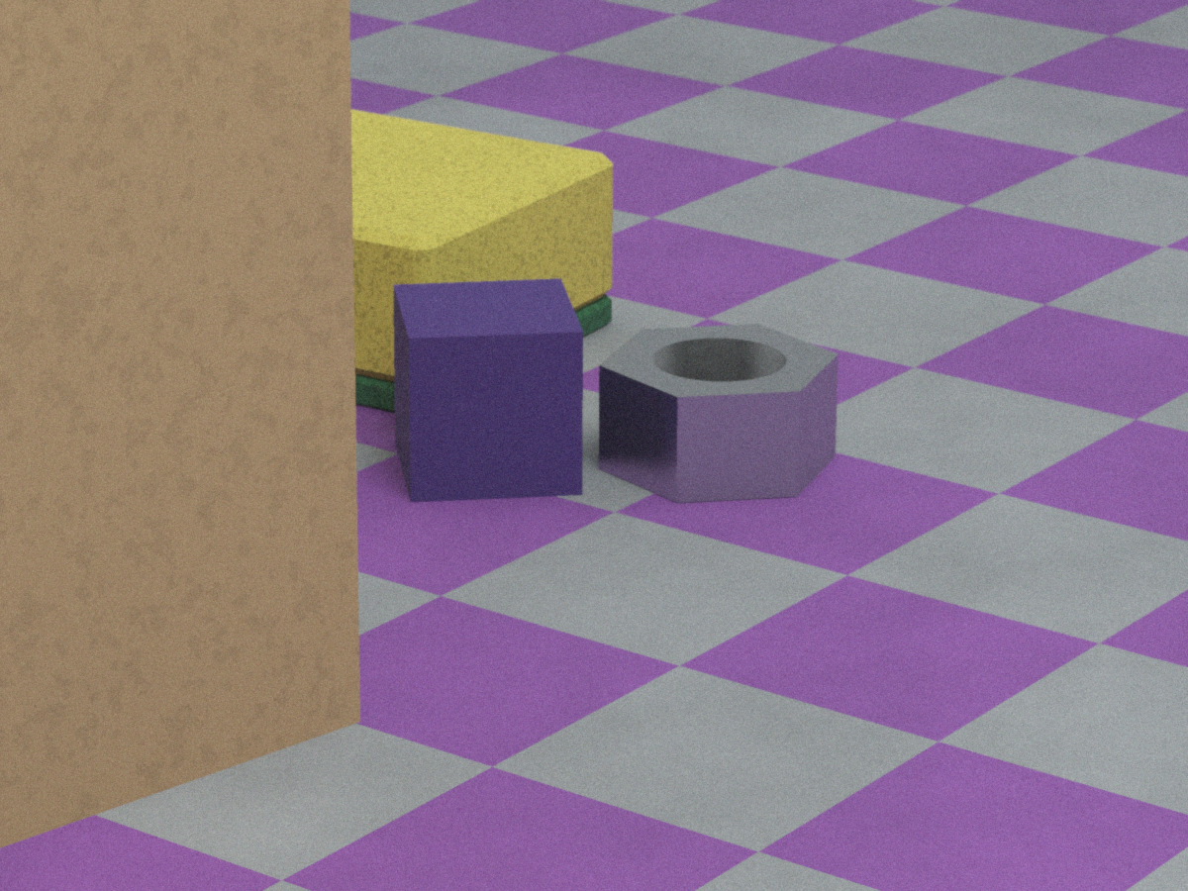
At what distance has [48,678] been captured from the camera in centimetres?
62.0

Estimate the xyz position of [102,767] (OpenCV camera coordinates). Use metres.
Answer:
(-0.074, 0.048, 0.631)

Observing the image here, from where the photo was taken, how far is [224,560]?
2.091 ft

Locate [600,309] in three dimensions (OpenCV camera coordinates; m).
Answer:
(0.001, -0.027, 0.846)

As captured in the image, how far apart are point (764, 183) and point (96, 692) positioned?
35.2 centimetres

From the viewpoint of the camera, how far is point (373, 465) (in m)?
0.775

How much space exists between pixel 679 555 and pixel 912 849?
12.2 cm

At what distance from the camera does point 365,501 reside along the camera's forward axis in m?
0.757

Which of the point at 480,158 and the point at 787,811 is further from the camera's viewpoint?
the point at 480,158

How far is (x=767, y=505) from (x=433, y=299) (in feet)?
0.236

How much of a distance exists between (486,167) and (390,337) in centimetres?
5.2

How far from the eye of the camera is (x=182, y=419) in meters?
0.624

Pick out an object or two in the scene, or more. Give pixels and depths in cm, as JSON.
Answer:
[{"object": "nut", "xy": [718, 413], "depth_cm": 75.2}]

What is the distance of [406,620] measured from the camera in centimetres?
70.5

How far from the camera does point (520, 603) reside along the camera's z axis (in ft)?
2.337

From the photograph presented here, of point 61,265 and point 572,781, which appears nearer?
point 61,265

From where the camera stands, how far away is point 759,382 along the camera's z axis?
2.484 feet
